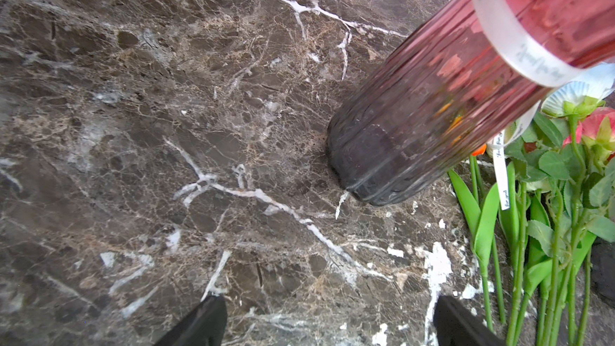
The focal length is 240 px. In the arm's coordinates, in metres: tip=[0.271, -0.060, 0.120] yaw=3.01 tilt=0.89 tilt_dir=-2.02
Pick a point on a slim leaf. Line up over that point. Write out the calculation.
Slim leaf: pixel (600, 226)
Spot straight below the gripper: (280, 287)
Offset right in the picture ≈ 0.385 m
Offset up in the picture ≈ 0.058 m
Picture right, in the arm's axes = (cos(yaw), sin(yaw)) = (cos(3.01), sin(3.01)) = (-0.991, 0.131)
Picture up, in the arm's axes = (-sin(yaw), cos(yaw)) = (-0.131, -0.991)
Move = offset right × picture right + offset up × picture up = 0.385 × (-0.991, 0.131) + 0.058 × (-0.131, -0.991) = (-0.389, -0.007) m
Target = tip + move = (0.271, -0.060) + (-0.389, -0.007) = (-0.118, -0.067) m
Length of the move = √((-0.389)² + (-0.007)²) = 0.389 m
Already lined up (within 0.02 m)? 0.389 ≥ 0.02, so no
